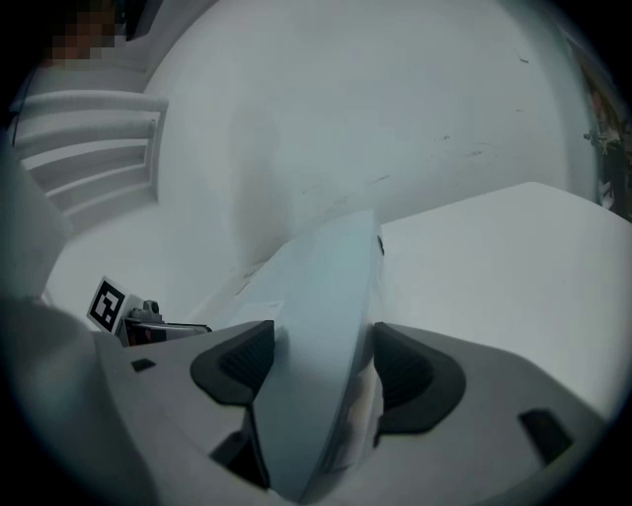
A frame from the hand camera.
1. what depth is point <406, 242> at
(Unit: cm)
approximately 29.6cm
2. Compute the depth of point <235, 373> in camera coordinates. (Unit: cm)
approximately 5.1cm
3. What distance is point <252, 365> from the camera at (cm)?
approximately 6.3cm
4. Which one's further back, point <437, 182> or point <348, 374>?
point <437, 182>
